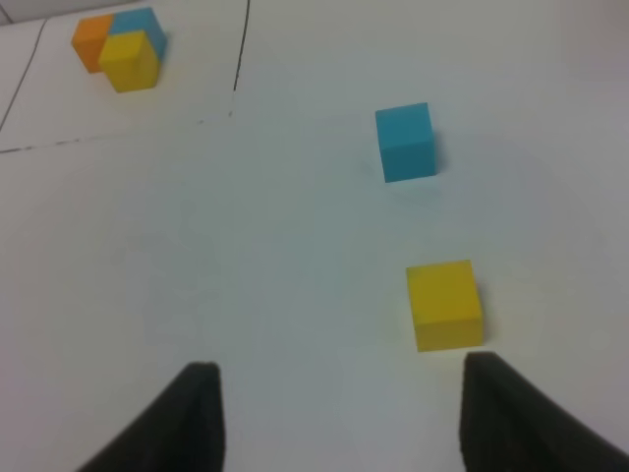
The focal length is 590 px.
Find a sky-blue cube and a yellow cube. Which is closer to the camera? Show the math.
Sky-blue cube: at (405, 142), depth: about 43.1 cm
Yellow cube: at (444, 305), depth: about 35.5 cm
Compare the depths: 35.5 < 43.1
Answer: yellow cube
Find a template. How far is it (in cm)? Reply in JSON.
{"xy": [122, 48], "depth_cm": 55.4}
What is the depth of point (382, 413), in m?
0.35
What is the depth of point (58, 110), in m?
0.60
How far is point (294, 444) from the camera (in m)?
0.35
